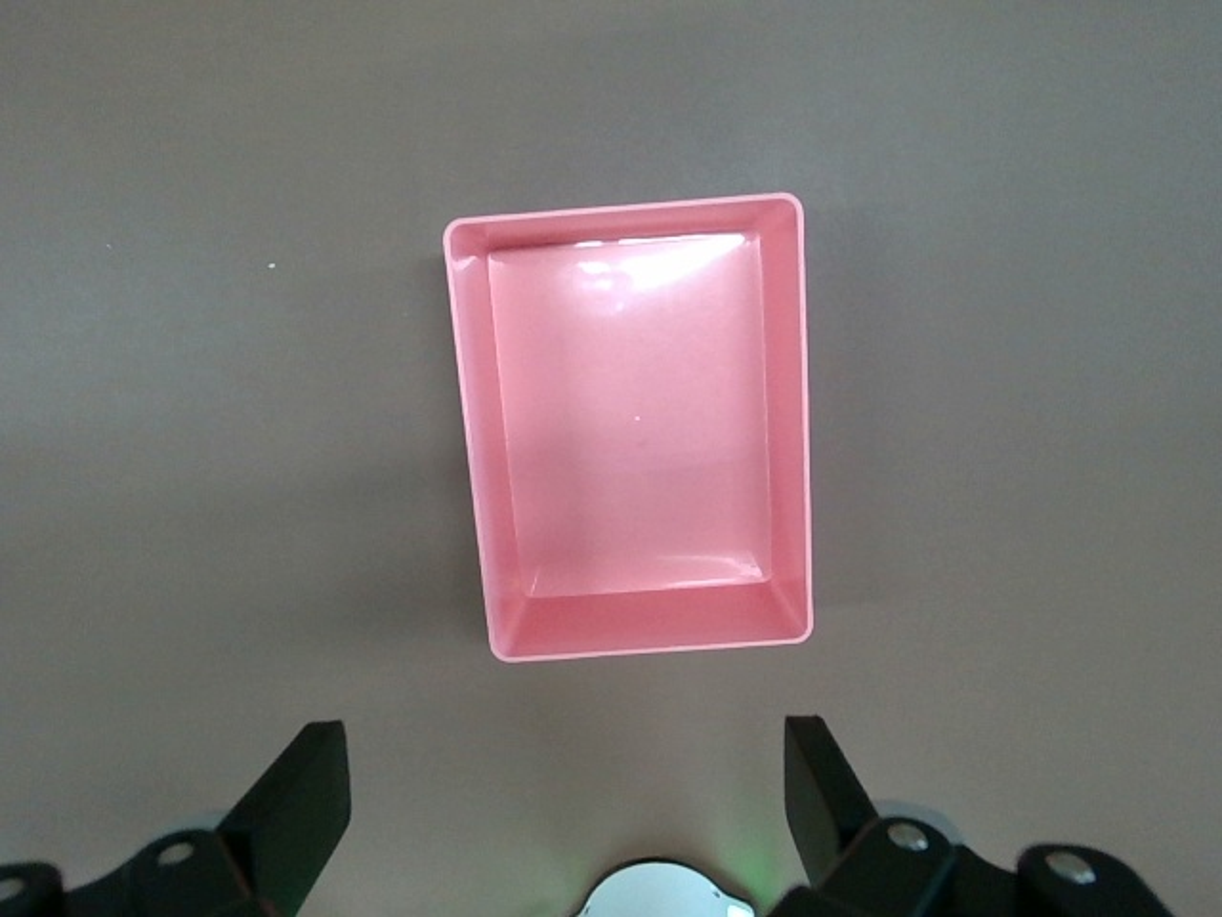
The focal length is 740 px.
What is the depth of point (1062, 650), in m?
0.641
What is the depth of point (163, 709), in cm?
66.9
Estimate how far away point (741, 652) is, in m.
0.648
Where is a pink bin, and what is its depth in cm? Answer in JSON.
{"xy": [631, 339], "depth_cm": 59.8}
